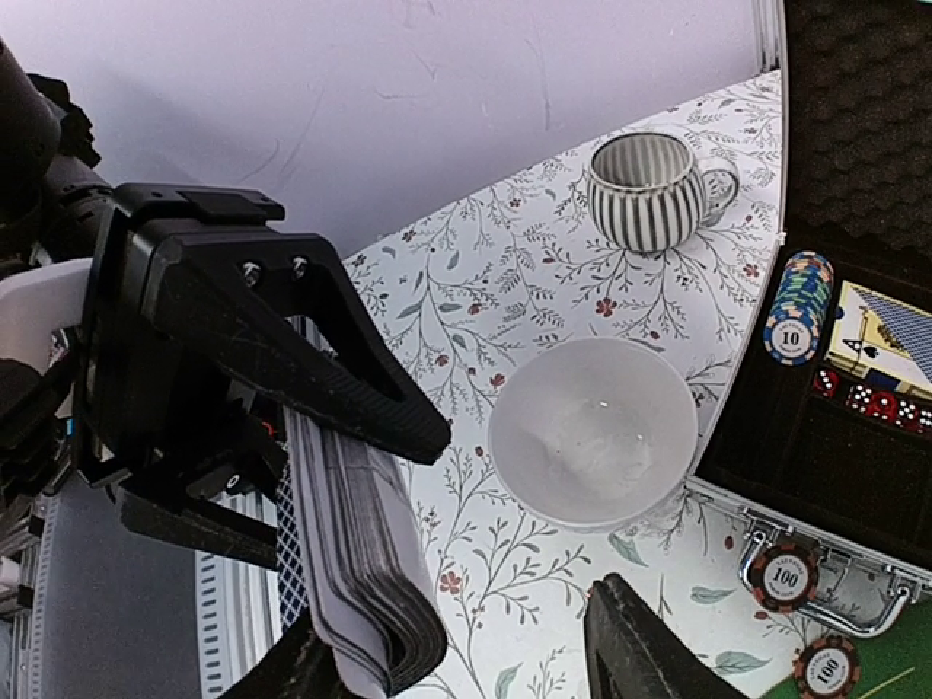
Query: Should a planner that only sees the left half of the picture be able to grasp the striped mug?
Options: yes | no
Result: no
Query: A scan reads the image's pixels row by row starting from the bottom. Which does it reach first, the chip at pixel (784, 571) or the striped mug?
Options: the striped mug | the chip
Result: the chip
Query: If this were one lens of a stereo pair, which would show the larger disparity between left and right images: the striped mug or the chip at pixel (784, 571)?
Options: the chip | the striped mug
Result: the chip
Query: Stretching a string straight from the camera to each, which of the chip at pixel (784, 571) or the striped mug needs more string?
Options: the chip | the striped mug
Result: the striped mug
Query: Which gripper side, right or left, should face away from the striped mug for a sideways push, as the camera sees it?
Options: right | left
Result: left
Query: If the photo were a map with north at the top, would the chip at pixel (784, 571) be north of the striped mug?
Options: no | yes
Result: no
